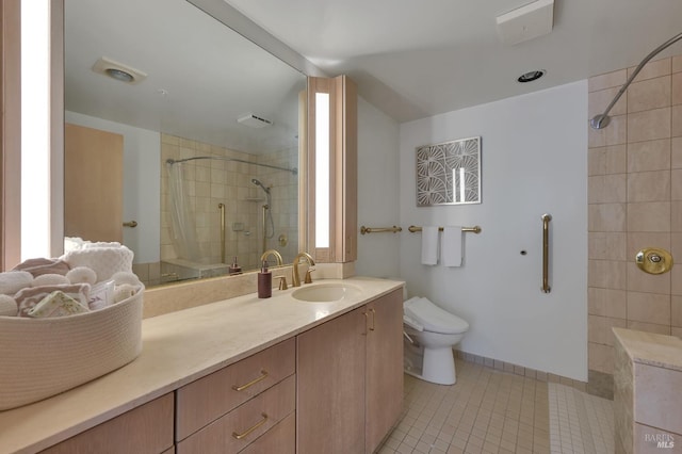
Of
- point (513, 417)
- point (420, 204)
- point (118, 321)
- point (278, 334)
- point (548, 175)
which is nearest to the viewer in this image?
point (118, 321)

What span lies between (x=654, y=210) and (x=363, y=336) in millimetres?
2049

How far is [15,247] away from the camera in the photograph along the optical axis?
2.57ft

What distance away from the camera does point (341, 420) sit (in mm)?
1133

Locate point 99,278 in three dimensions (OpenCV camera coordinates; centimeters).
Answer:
(-66, 14, 74)

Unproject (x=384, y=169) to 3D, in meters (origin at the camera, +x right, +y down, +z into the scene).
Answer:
(0.40, -0.52, 2.51)

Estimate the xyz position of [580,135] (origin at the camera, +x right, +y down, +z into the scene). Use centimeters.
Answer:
(172, -65, 196)

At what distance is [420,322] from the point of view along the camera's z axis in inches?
79.5

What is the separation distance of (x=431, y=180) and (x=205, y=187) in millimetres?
1959

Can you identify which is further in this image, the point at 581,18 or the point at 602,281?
the point at 602,281

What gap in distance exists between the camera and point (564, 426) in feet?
5.29

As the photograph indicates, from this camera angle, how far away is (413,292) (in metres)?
2.65

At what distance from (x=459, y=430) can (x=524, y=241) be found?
142 cm

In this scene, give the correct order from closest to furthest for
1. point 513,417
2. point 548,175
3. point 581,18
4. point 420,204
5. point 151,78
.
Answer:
point 151,78 < point 581,18 < point 513,417 < point 548,175 < point 420,204

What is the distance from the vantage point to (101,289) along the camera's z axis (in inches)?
26.1

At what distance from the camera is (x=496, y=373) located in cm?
221

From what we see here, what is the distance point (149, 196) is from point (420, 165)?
2.20 m

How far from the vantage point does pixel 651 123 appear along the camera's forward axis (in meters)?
1.76

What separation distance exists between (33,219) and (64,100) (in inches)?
15.4

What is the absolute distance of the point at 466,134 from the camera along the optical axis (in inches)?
94.2

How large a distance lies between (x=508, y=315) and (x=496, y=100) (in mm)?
1766

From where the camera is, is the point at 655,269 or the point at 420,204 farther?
the point at 420,204

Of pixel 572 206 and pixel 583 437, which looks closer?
pixel 583 437
